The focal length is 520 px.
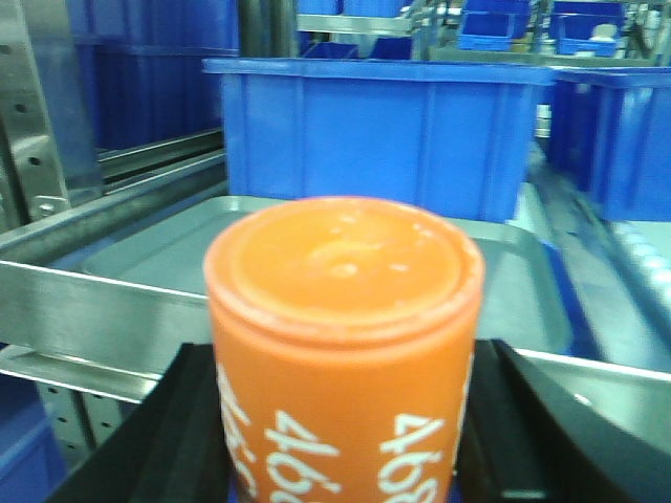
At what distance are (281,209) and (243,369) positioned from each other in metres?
0.035

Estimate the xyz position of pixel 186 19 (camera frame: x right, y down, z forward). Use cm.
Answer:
(-26.8, -38.7, 93.7)

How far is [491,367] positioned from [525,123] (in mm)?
458

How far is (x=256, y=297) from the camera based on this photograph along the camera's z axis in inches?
2.97

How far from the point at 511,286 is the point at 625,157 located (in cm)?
29.6

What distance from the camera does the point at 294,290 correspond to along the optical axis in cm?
7.7

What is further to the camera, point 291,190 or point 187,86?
point 187,86

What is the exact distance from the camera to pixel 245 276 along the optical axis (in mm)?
80

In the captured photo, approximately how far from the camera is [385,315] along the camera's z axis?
0.072m

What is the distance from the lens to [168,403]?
90mm

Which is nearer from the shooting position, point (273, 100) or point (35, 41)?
point (35, 41)

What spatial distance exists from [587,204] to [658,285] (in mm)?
255

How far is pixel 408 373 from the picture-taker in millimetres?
72

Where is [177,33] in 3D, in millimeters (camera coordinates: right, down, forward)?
(-279, -357, 923)

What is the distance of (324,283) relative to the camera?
0.259 ft

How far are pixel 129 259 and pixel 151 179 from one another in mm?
211

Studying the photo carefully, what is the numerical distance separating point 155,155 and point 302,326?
856mm

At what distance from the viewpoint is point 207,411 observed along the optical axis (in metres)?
0.090

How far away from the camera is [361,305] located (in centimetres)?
7.4

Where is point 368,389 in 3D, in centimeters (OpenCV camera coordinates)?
(0.5, 2.2, 7.2)

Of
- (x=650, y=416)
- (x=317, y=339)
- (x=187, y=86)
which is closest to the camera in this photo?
(x=317, y=339)

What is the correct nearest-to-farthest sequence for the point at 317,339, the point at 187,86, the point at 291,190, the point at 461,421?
the point at 317,339
the point at 461,421
the point at 291,190
the point at 187,86
